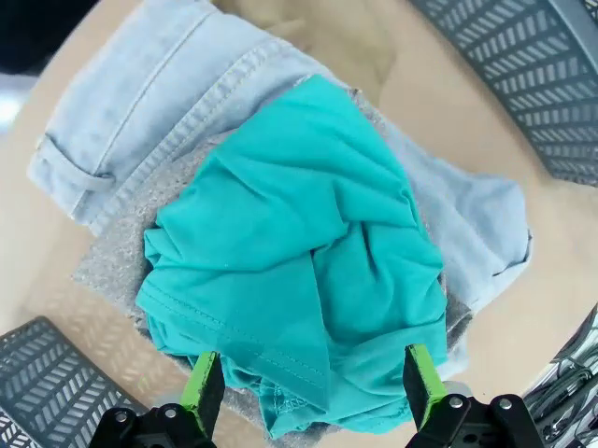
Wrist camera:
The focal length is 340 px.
Need depth of the denim shorts at (159, 92) from the camera. Give it in centimeters. Tell me briefly.
=> Looks like 16.4 cm.
Is point (235, 66) less than 6.8 cm out from the lens? Reply YES or NO.
=> NO
distance camera point (44, 357)
Give it in centimeters. Tell me briefly.
=> It's roughly 22.0 cm from the lens.
Is point (395, 194) less than 8 cm out from the lens? Reply YES or NO.
=> NO
From where the camera stands, is point (550, 301) or point (244, 153) closer? Tell me briefly.
=> It looks like point (244, 153) is nearer.
Check whether the distance from the camera to point (551, 136) is below 10 cm. Reply YES or NO.
=> NO
What's the camera depth reading for point (544, 232)? Give it in centimeters. Tell me briefly.
=> It's roughly 28.6 cm from the lens.
Estimate the real-world distance between point (235, 66) and the denim shorts at (159, 92). Give it in centimeters. Tell me briefly.
=> Straight line: 4.4 cm.
